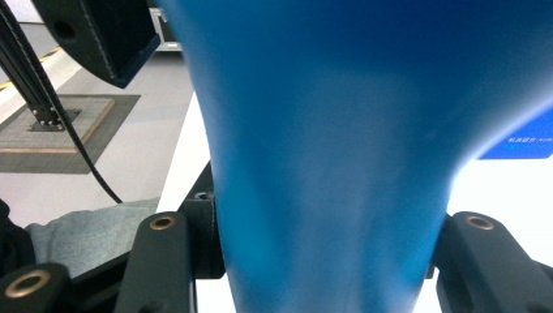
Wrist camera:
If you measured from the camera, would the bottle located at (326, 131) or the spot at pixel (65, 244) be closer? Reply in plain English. Closer: the bottle located at (326, 131)
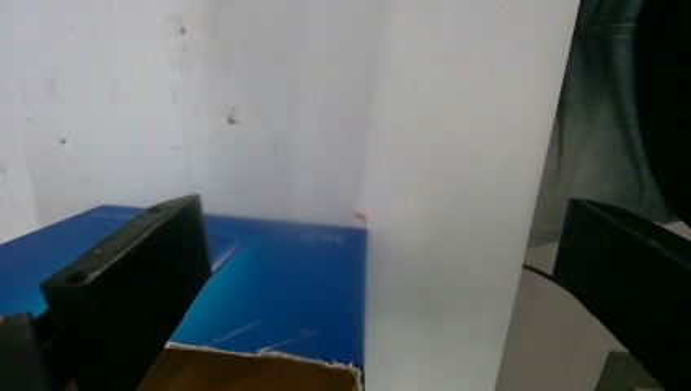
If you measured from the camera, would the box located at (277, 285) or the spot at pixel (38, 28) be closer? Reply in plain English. Closer: the box located at (277, 285)
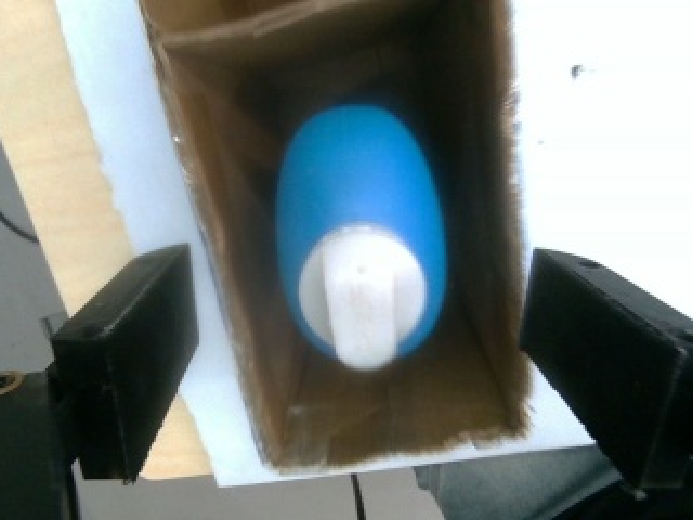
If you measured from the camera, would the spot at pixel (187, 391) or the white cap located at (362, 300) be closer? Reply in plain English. Closer: the white cap located at (362, 300)
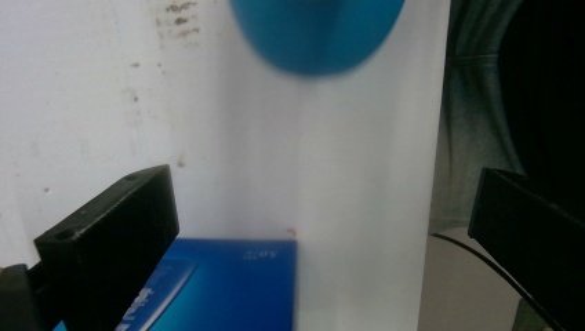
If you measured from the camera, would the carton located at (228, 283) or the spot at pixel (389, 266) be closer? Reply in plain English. Closer: the carton located at (228, 283)
